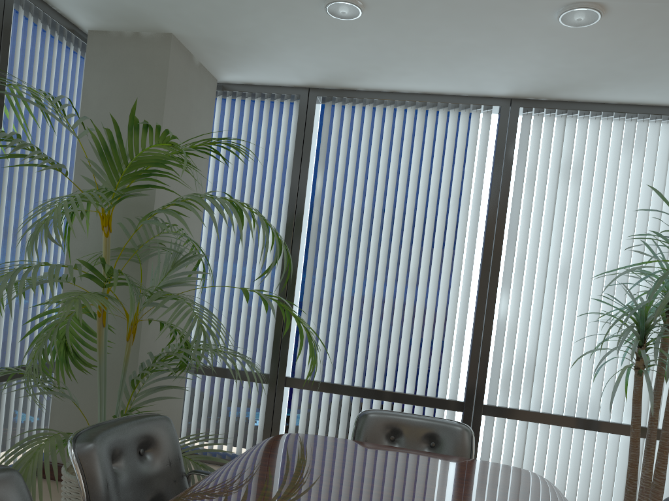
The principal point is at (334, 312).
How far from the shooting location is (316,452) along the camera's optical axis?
2613 millimetres

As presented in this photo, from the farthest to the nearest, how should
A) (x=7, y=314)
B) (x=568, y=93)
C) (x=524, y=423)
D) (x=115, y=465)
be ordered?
(x=524, y=423), (x=568, y=93), (x=7, y=314), (x=115, y=465)

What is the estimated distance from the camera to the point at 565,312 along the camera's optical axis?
4.30 m

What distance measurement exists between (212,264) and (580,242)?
2.85 m

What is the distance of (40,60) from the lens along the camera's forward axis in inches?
147

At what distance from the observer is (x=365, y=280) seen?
179 inches

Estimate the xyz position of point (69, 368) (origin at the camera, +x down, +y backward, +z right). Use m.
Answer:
(0.33, -3.33, -1.53)

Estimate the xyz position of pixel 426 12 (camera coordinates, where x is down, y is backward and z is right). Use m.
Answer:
(-1.62, -3.11, 0.50)

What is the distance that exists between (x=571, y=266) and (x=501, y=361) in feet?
2.87

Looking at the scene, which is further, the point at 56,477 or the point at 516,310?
the point at 516,310

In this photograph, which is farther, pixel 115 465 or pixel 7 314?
pixel 7 314

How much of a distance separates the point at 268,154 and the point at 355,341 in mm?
1666

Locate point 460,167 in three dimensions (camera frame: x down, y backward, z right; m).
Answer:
(-1.09, -4.36, 0.96)

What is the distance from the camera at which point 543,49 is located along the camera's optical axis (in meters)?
3.39

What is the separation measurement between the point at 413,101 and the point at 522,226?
124cm

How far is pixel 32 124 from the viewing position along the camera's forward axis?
373cm

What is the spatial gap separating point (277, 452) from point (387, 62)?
2685 mm

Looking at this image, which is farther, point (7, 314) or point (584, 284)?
point (584, 284)

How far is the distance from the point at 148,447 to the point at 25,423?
197 cm

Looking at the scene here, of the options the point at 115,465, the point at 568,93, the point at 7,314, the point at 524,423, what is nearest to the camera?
the point at 115,465

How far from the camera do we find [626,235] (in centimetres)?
419

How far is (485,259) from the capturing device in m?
4.25

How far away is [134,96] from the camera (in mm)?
3795
